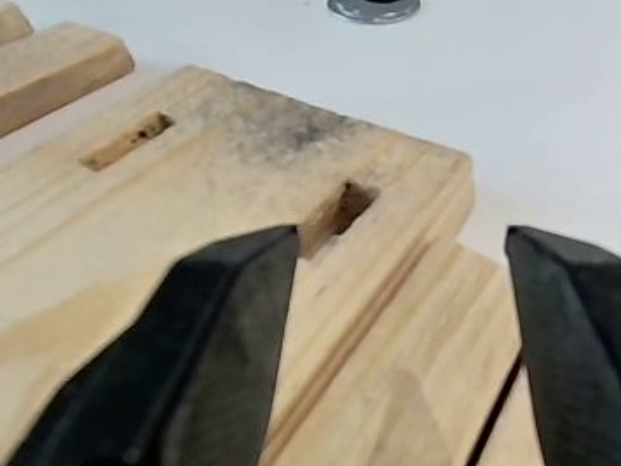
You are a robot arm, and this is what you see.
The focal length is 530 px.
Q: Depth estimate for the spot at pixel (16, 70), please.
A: It's 260mm away.
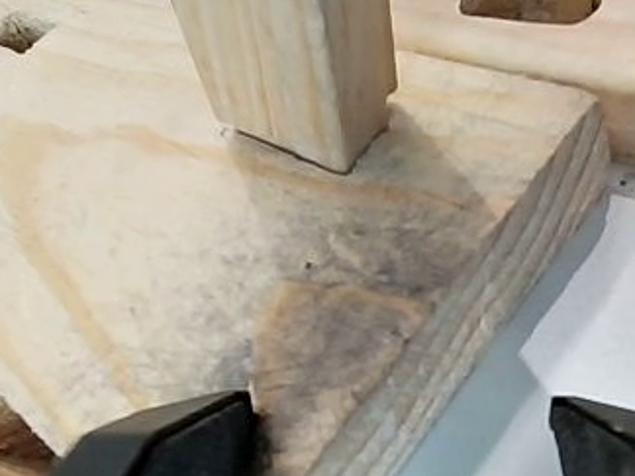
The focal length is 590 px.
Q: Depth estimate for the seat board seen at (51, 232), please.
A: It's 139mm away.
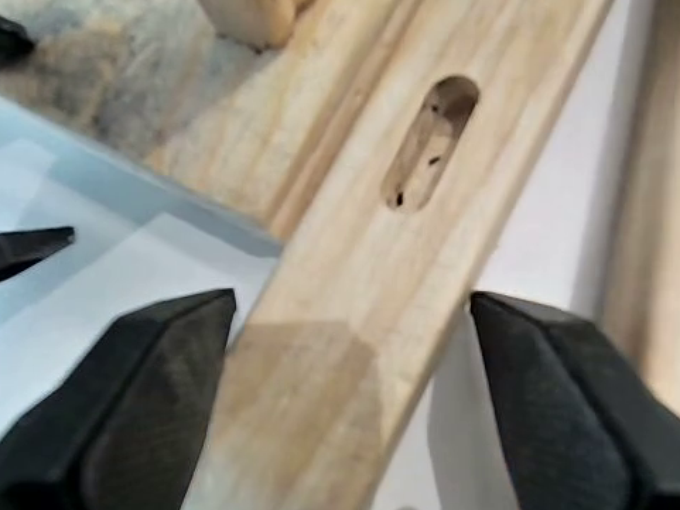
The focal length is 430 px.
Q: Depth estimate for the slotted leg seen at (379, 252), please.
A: It's 94mm away.
